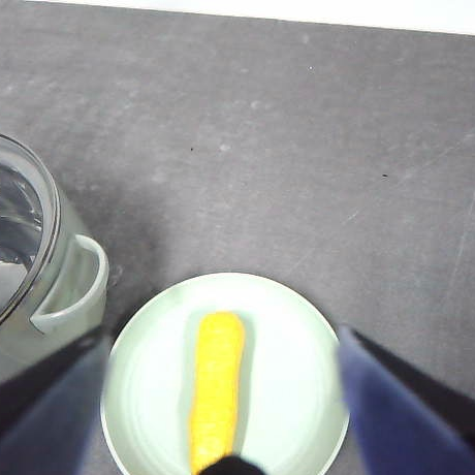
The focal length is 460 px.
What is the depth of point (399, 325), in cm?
41.7
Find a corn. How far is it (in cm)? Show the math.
Position in the image: (221, 335)
Edge pixels: (208, 465), (223, 312)
Apparent size = sqrt((223 - 208)^2 + (465 - 312)^2) = 154 px
Physical size: about 11.7 cm
Distance from the camera = focal length * physical size / apparent size = 460 * 11.7 / 154 = 34.9 cm
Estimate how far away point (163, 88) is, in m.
0.636
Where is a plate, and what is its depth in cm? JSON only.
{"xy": [292, 412], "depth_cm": 37.9}
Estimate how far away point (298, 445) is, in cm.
36.5
